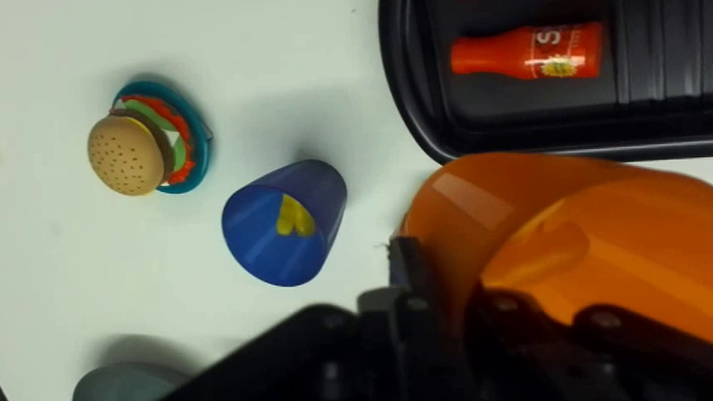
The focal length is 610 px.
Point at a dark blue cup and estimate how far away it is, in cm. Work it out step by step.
Position in the image: (282, 258)
Endpoints: (256, 276), (306, 160)
Size in the image = √((306 - 256)² + (276 - 160)²) = 126 px
Real size ≈ 9.0 cm
Distance = focal length × real size / size in the image = 610 × 9.0 / 126 = 43.6 cm
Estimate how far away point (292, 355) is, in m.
0.11
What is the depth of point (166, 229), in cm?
55.5
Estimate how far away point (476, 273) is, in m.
0.13
